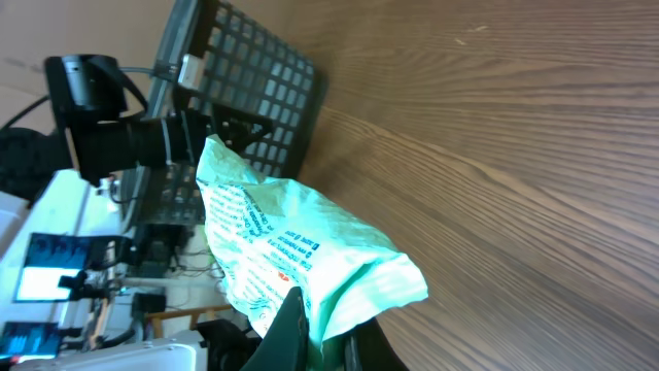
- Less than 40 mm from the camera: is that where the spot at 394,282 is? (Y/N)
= N.
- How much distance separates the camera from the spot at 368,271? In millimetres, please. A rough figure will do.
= 81
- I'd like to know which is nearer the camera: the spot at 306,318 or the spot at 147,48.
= spot at 306,318
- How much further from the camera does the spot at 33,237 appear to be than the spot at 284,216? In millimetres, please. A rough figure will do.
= 2269
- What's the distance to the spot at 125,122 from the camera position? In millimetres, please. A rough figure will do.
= 376
